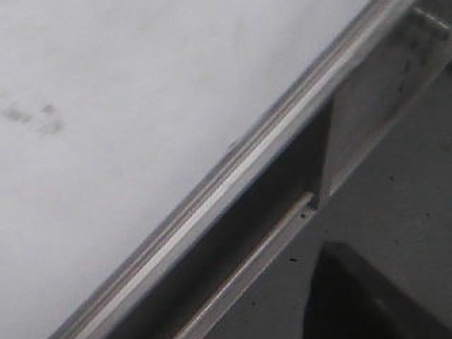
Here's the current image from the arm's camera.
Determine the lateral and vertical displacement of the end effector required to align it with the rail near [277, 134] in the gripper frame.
right: 6.8cm, down: 5.9cm
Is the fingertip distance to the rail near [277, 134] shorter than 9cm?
no
